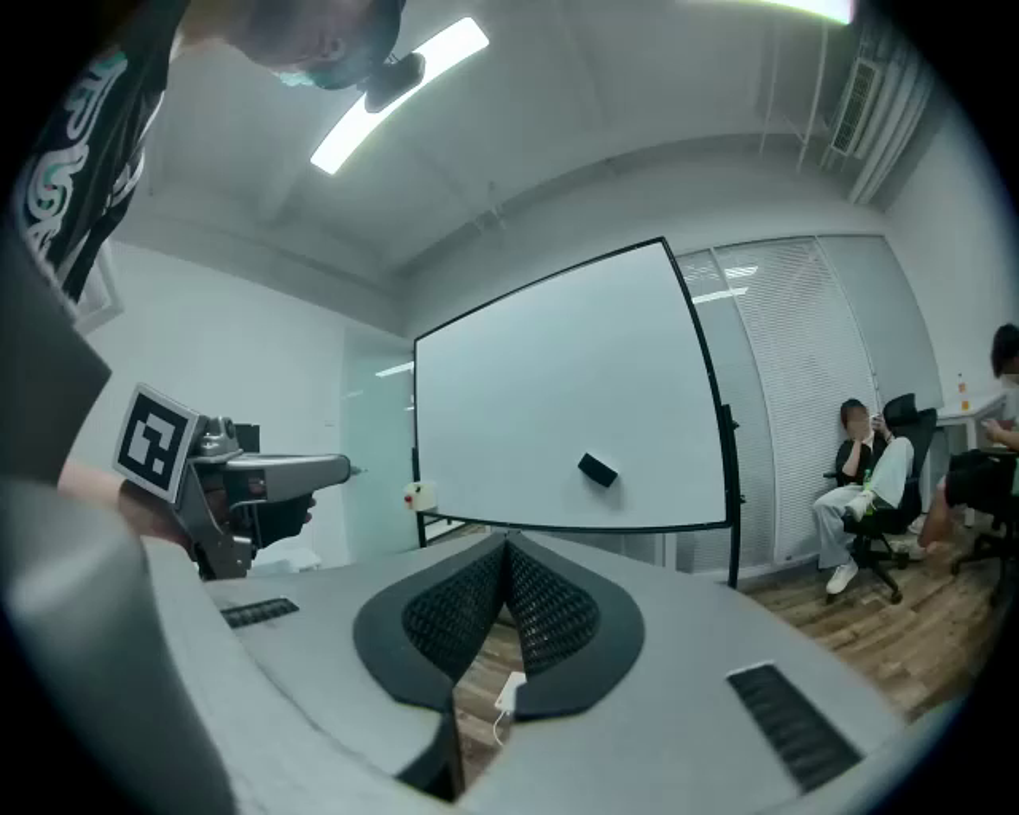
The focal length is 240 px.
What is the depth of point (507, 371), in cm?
88.0
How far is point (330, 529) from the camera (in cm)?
158.7
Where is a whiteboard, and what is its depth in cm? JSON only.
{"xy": [593, 360], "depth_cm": 72.1}
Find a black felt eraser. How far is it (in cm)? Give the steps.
Location: (593, 468)
Edges: (580, 460), (613, 482)
Size in pixels = sqrt((613 - 580)^2 + (482 - 460)^2) = 40 px
Real size ≈ 11.3 cm
Distance = focal length * real size / size in pixels = 240 * 11.3 / 40 = 67.8 cm
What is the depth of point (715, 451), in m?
0.52
